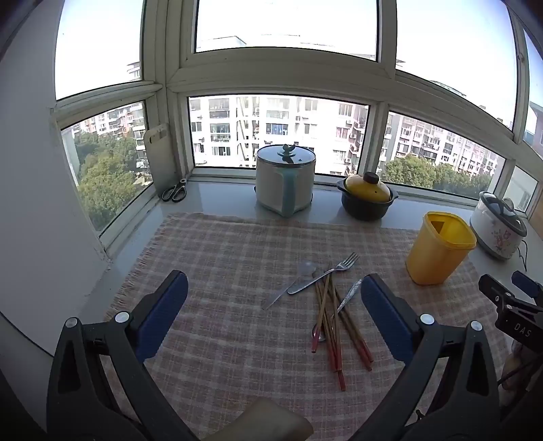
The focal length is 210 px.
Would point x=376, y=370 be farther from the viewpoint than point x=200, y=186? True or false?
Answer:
false
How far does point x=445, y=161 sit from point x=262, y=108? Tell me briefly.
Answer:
30.6 in
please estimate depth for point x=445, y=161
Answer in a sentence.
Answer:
I'd say 25.2 in.
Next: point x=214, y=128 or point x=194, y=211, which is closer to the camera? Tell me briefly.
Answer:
Closer: point x=194, y=211
